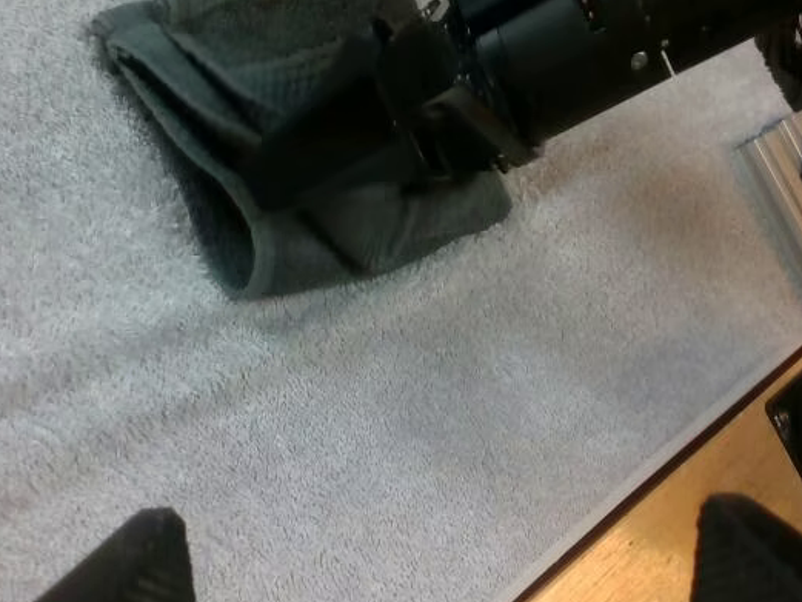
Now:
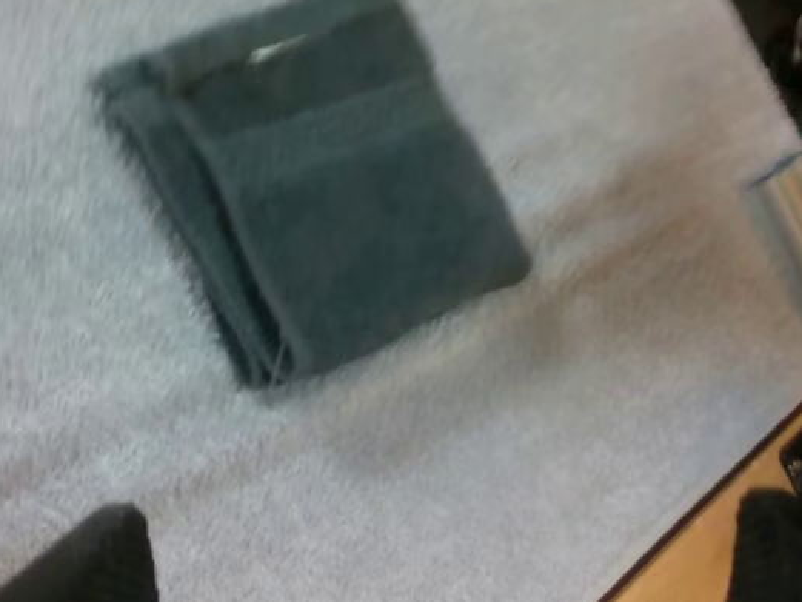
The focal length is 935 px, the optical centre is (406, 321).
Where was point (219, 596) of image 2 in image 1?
[206, 516]
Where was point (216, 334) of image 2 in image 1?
[203, 272]
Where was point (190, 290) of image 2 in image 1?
[177, 231]
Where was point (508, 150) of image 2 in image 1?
hidden
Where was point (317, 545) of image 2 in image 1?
[302, 474]
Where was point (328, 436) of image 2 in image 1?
[312, 372]
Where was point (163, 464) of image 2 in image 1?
[152, 391]
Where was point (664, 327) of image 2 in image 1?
[648, 280]
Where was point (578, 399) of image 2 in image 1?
[560, 346]
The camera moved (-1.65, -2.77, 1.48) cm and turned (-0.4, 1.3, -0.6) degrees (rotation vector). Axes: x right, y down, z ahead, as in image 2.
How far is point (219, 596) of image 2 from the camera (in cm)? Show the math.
In image 1: (206, 516)
Lens distortion: small
Without the rotation = (206, 516) rotated by (0.4, -1.3, 0.6) degrees = (182, 508)
Parallax in y = 508 - 596 = -88 px
Pixels from centre = 508 - 321 = 187 px
Depth = (focal length * move down - pixels from centre * move ahead) / parallax = (935 * (-2.77) - 187 * 1.48) / (-88) = (-2589.95 - 276.76) / (-88) = -2866.71 / (-88) = 32.6 cm
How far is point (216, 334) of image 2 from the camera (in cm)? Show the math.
In image 1: (203, 272)
Lens distortion: small
Without the rotation = (203, 272) rotated by (0.4, -1.3, 0.6) degrees = (181, 263)
Parallax in y = 263 - 334 = -71 px
Pixels from centre = 263 - 321 = -58 px
Depth = (focal length * move down - pixels from centre * move ahead) / parallax = (935 * (-2.77) - (-58) * 1.48) / (-71) = (-2589.95 - (-85.84)) / (-71) = -2504.11 / (-71) = 35.3 cm
